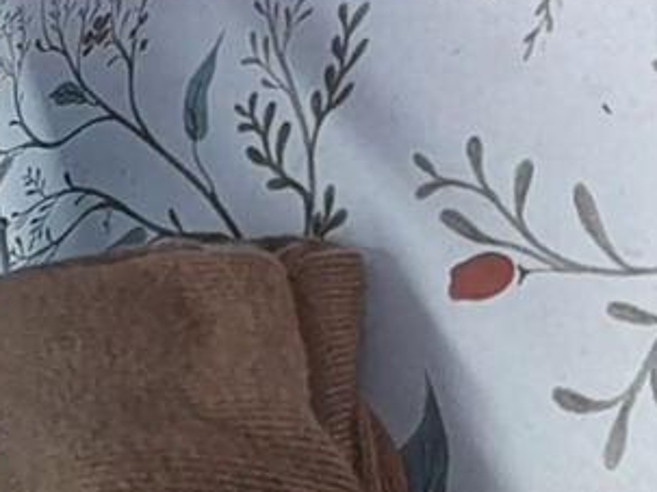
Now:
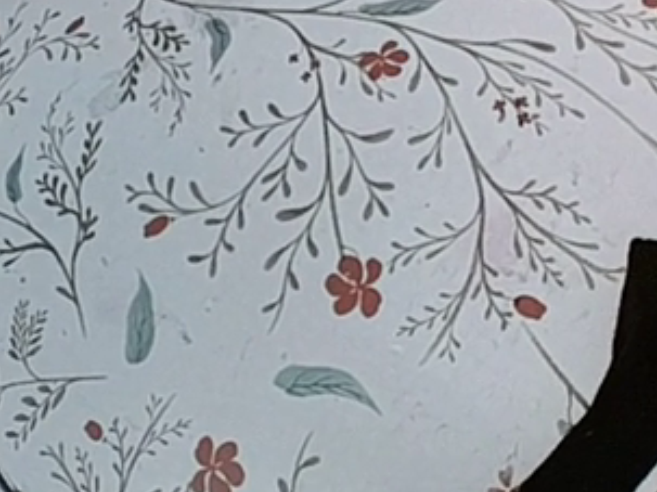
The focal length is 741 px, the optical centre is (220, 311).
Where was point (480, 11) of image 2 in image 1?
out of view
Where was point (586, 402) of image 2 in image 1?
out of view
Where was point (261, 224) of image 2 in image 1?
out of view
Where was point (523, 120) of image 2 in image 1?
out of view
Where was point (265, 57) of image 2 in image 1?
out of view
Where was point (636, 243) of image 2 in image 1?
out of view
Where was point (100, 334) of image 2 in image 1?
out of view
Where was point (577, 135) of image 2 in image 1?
out of view
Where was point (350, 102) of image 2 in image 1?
out of view
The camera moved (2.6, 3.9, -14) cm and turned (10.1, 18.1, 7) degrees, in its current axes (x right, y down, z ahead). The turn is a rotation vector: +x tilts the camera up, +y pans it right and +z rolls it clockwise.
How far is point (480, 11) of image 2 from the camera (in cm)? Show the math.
Same point in image 1: out of view, so can't triangulate
Depth ≈ 20.1 cm
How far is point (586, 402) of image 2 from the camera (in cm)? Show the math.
Same point in image 1: out of view, so can't triangulate
Depth ≈ 15.4 cm
